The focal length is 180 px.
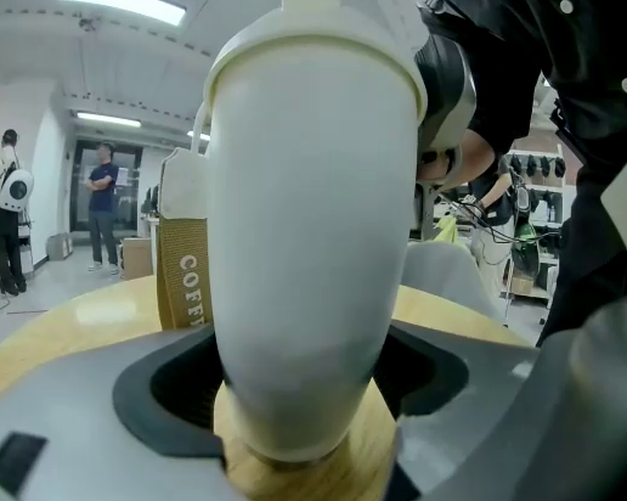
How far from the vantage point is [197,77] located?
169.7 cm

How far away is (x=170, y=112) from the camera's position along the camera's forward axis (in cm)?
245.2

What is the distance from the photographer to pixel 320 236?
0.214 feet

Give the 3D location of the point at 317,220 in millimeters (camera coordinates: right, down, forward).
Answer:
(2, -10, 64)

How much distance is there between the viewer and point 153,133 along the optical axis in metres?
2.795

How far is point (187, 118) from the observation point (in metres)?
2.815

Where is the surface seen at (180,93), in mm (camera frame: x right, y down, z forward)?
(-2226, -2604, 1970)

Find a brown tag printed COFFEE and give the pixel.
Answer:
(180, 269)

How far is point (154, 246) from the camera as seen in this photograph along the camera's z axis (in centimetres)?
175.9

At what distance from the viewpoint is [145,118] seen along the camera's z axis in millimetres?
2205

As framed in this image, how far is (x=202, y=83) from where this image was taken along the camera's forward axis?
1.853 meters
